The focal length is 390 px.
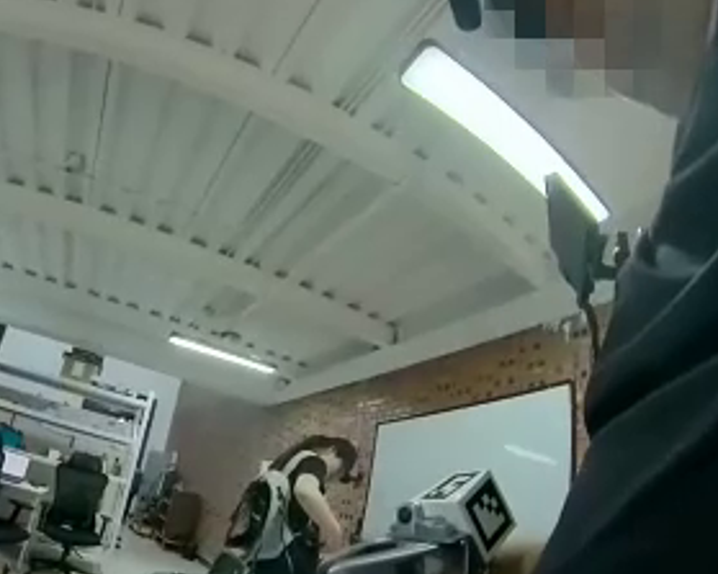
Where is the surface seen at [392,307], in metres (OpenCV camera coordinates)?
(0.290, 0.175, 3.614)

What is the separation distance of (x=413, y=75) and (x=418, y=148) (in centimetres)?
78.4

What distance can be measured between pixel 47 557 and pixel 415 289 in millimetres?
3941

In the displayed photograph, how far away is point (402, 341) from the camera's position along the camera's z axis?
3.700 m

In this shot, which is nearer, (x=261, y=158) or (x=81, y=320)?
(x=261, y=158)

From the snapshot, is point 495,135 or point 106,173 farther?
point 106,173

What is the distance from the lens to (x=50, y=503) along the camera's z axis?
86.54 inches

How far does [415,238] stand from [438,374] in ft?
3.524

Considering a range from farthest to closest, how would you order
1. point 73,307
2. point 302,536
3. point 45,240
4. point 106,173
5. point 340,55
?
point 73,307
point 45,240
point 106,173
point 340,55
point 302,536

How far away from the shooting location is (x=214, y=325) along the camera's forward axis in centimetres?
406.1

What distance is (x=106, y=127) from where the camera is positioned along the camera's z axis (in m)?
1.904

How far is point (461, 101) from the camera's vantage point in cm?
150.2

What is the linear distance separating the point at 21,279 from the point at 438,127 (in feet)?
13.069

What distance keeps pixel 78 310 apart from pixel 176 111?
108.49 inches

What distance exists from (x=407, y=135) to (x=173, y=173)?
135.7cm

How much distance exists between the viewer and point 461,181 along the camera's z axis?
2.375m

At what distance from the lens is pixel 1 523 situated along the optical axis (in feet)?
5.119

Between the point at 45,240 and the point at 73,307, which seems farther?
the point at 73,307

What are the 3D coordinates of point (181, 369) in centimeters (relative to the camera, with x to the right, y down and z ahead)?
(-202.8, 93.4, 418.1)

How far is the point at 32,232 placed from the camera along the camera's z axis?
2.606 metres

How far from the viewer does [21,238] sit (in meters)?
2.646

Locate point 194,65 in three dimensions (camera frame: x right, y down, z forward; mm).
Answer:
(-610, -995, 1552)

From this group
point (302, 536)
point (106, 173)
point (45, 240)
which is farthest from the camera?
point (45, 240)
